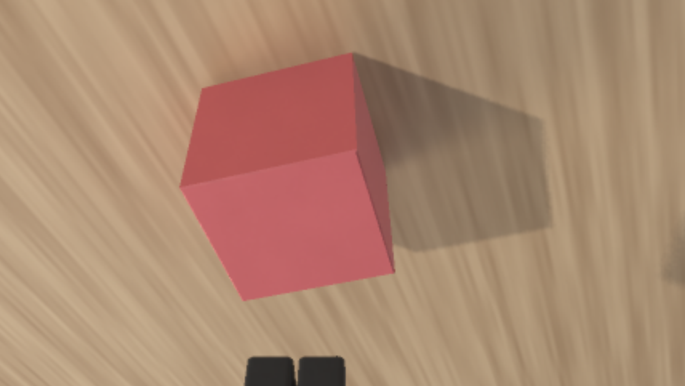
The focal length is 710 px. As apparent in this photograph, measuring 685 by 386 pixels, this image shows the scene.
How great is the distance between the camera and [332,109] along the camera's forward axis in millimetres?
148

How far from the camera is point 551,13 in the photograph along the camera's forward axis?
158 mm

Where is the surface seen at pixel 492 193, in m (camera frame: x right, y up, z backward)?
(0.041, 0.000, -0.193)

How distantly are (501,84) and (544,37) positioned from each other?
14 mm

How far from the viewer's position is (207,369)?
245 mm

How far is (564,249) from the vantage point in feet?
0.681

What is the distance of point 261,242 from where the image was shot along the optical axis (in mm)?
152

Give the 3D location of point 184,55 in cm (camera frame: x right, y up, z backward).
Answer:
(-3.6, 3.1, -16.3)

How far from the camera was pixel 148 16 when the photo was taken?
15.7 centimetres

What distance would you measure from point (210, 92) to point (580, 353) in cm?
15.7

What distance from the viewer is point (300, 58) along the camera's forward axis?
0.164m

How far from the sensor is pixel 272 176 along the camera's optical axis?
0.459 ft

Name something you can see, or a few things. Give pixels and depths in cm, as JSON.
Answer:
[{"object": "block", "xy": [290, 180], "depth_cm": 14.0}]
